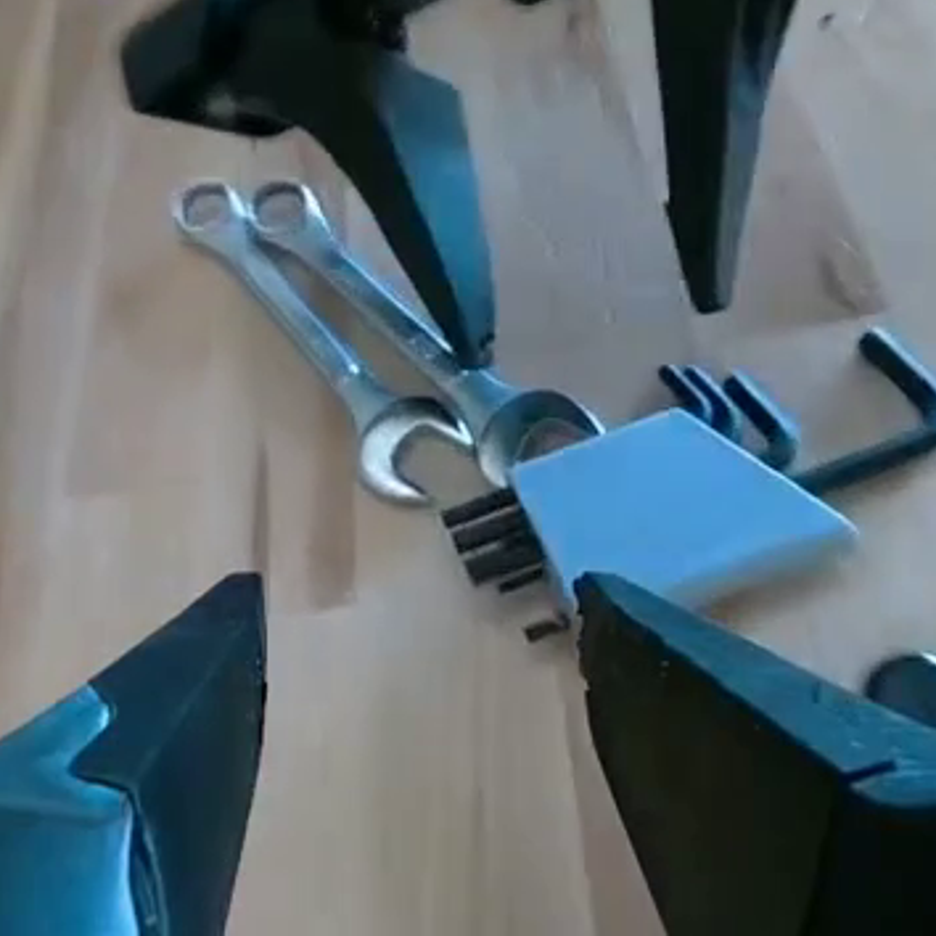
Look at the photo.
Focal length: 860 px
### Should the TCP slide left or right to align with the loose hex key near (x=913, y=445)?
Right

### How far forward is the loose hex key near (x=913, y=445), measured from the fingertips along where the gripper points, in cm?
7.5 centimeters

